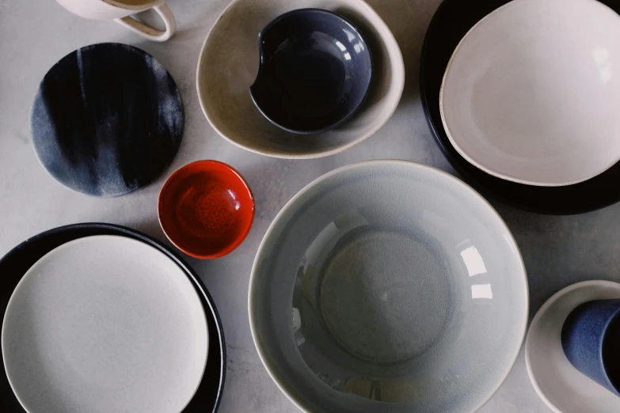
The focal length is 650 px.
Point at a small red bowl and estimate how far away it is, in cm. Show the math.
Location: (206, 209)
Endpoints: (197, 161), (214, 257)
Span in the image = √((214 − 197)² + (257 − 161)²) = 97 px
True span ≈ 9.3 cm
Depth = focal length × true span ÷ span in the image = 650 × 9.3 ÷ 97 = 62.3 cm
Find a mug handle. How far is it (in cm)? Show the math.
Location: (150, 29)
Endpoints: (114, 20), (176, 24)
Span in the image = √((176 − 114)² + (24 − 20)²) = 62 px
True span ≈ 5.8 cm
Depth = focal length × true span ÷ span in the image = 650 × 5.8 ÷ 62 = 60.8 cm
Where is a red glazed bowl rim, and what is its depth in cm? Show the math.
Location: (228, 246)
Endpoints: (190, 162), (222, 256)
Span in the image = √((222 − 190)² + (256 − 162)²) = 99 px
True span ≈ 9.0 cm
Depth = focal length × true span ÷ span in the image = 650 × 9.0 ÷ 99 = 59.1 cm
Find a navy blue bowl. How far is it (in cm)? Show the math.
Location: (311, 70)
Endpoints: (289, 130), (332, 13)
Span in the image = √((332 − 289)² + (130 − 13)²) = 125 px
True span ≈ 11.5 cm
Depth = focal length × true span ÷ span in the image = 650 × 11.5 ÷ 125 = 59.8 cm
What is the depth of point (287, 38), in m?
0.60
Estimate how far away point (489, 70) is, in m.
0.59
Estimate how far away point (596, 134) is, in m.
0.58
